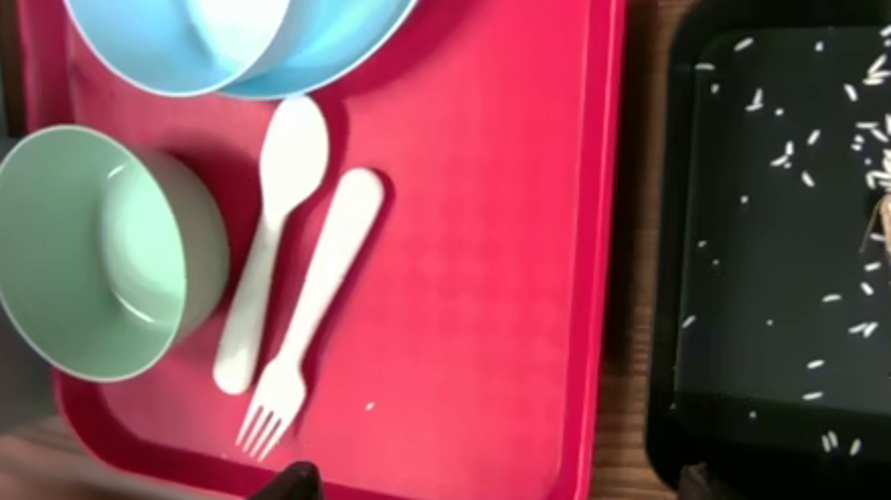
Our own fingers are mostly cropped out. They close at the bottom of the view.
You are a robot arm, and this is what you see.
### Compared with the jaws, is the white fork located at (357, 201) on the left or the right?
Left.

### fingertips—the red tray located at (444, 430) distance (inches)?
Approx. 8.7 inches.

### How far am I from the black tray located at (758, 254), measured at the fingertips (inches)?
Approx. 7.7 inches.

